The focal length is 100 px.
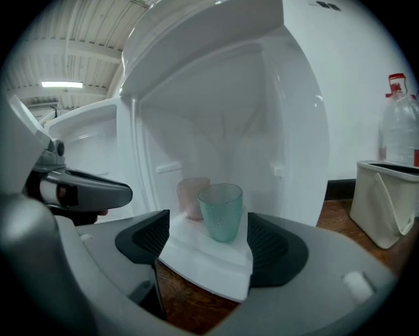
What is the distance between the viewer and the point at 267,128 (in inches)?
8.17

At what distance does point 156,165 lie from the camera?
0.21m

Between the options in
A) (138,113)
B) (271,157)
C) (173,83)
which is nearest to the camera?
(173,83)

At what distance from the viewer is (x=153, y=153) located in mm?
198

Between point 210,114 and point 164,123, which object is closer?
point 164,123

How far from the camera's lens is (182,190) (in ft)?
0.76

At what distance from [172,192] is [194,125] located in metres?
0.22

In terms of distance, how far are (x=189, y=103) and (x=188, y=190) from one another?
0.21 meters

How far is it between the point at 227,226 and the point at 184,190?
5.03 inches

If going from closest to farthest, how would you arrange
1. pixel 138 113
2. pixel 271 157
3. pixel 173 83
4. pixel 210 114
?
pixel 173 83, pixel 138 113, pixel 271 157, pixel 210 114

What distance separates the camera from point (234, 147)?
0.26m

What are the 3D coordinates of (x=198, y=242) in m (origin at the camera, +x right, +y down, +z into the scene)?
(-0.023, 0.157, 0.182)

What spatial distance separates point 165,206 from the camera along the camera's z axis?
22.6 cm

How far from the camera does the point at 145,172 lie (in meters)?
0.19

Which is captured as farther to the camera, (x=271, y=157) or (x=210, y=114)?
(x=210, y=114)

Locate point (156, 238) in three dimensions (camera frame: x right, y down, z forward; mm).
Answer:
(-41, 55, 63)

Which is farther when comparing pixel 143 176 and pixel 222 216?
pixel 143 176

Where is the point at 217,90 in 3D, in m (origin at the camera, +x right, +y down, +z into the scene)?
(0.018, -0.153, 0.165)

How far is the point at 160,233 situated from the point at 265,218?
8.4cm

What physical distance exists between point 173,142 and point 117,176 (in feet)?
0.51

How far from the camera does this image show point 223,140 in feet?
0.88

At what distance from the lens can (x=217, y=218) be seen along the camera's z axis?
0.480 feet

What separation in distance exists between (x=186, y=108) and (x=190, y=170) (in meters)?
0.18
